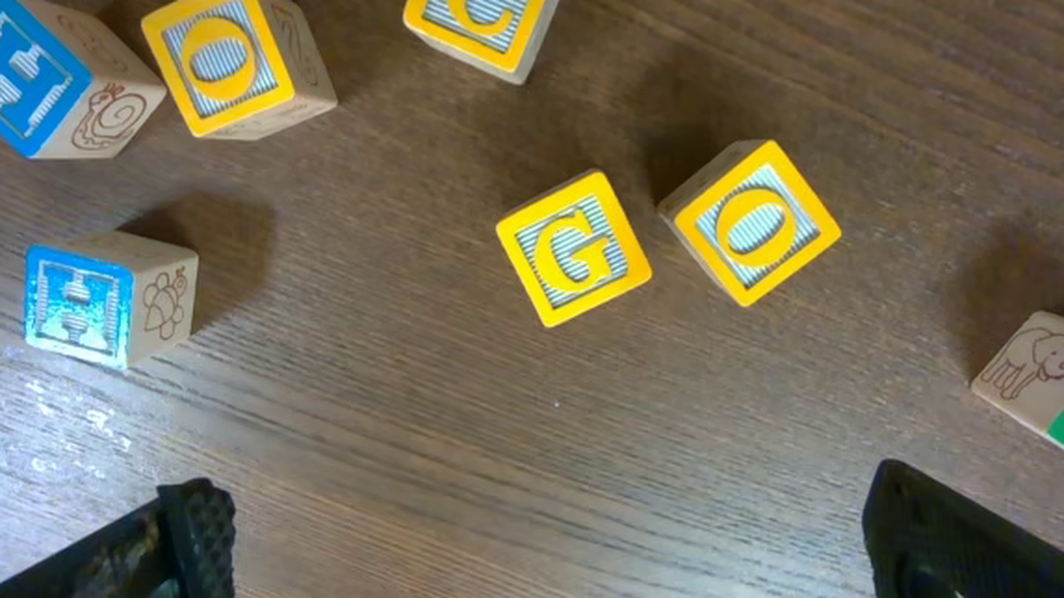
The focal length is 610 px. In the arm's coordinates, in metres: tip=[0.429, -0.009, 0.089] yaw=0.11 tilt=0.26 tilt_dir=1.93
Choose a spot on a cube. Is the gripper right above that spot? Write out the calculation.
Cube: pixel (110, 283)
Spot straight below the gripper: (547, 343)
Error right in the picture ≈ -0.117 m
Error up in the picture ≈ 0.022 m
Picture right, in the arm's axes = (cos(yaw), sin(yaw)) = (cos(0.11), sin(0.11)) = (0.994, 0.110)
Picture up, in the arm's axes = (-sin(yaw), cos(yaw)) = (-0.110, 0.994)
Move = error right × picture right + error up × picture up = -0.117 × (0.994, 0.110) + 0.022 × (-0.110, 0.994) = (-0.119, 0.009) m
New position = tip + move = (0.429, -0.009) + (-0.119, 0.009) = (0.310, 0.000) m
Length of the move = √((-0.119)² + 0.009²) = 0.119 m
Lined up (within 0.02 m)? 0.119 ≥ 0.02, so no
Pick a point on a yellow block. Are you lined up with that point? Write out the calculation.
Yellow block: pixel (569, 238)
Spot straight below the gripper: (547, 343)
Error right in the picture ≈ 0.006 m
Error up in the picture ≈ 0.036 m
Picture right, in the arm's axes = (cos(yaw), sin(yaw)) = (cos(0.11), sin(0.11)) = (0.994, 0.110)
Picture up, in the arm's axes = (-sin(yaw), cos(yaw)) = (-0.110, 0.994)
Move = error right × picture right + error up × picture up = 0.006 × (0.994, 0.110) + 0.036 × (-0.110, 0.994) = (0.002, 0.036) m
New position = tip + move = (0.429, -0.009) + (0.002, 0.036) = (0.431, 0.027) m
Length of the move = √(0.002² + 0.036²) = 0.036 m
Lined up (within 0.02 m)? 0.036 ≥ 0.02, so no
